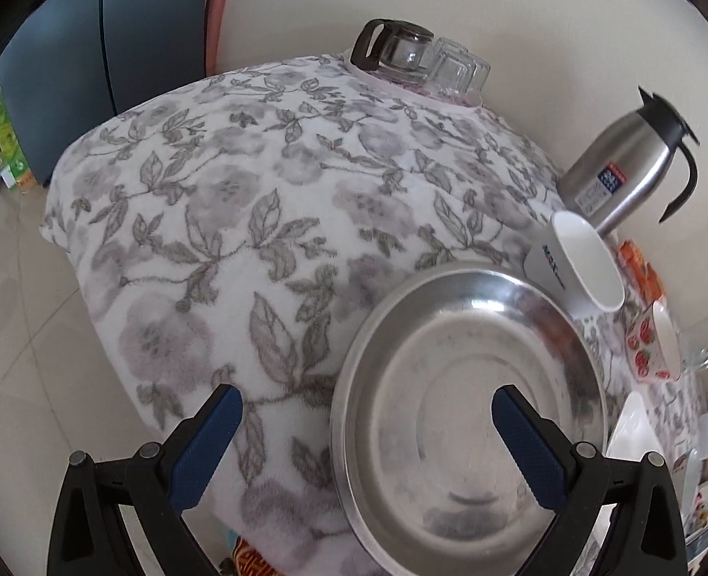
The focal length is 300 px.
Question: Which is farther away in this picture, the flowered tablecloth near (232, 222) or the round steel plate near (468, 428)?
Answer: flowered tablecloth

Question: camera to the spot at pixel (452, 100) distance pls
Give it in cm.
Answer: 40.6

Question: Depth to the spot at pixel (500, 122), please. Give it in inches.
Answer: 18.0

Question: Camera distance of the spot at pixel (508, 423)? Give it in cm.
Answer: 8.7

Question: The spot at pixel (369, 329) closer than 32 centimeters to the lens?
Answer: yes

